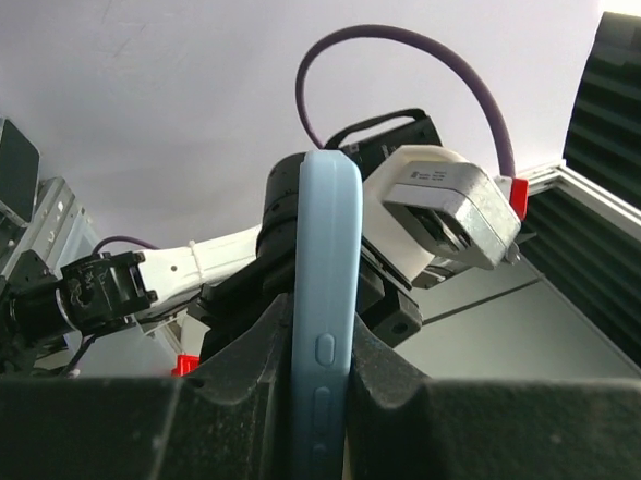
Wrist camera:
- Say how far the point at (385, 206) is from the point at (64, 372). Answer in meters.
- Close to 0.498 m.
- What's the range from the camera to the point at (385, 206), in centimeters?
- About 19.9 cm.
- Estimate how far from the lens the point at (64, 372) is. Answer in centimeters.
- 51.2 cm from the camera.
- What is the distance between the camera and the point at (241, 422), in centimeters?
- Its depth is about 4.7 cm.
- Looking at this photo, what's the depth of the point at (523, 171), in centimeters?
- Depth: 89.3 cm.
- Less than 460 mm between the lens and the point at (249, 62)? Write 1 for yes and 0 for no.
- 0
